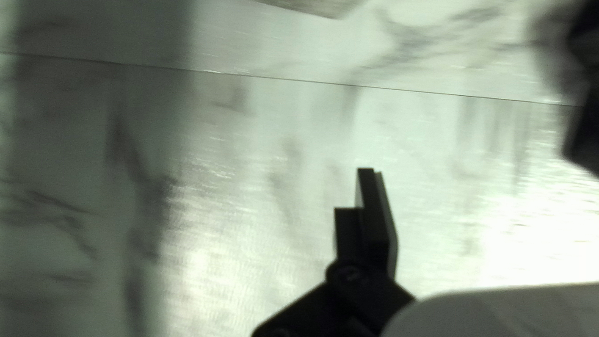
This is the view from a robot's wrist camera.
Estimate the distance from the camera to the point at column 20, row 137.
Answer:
~36.0 cm
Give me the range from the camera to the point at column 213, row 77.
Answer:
~34.4 cm
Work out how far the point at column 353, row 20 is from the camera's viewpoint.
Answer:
~33.3 cm
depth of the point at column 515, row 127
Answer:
~32.2 cm
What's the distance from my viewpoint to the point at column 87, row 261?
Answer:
~35.8 cm
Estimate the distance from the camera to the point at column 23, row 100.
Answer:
~35.9 cm
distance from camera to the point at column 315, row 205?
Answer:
~33.9 cm
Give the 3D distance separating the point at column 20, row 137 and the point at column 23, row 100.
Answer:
~2.8 cm
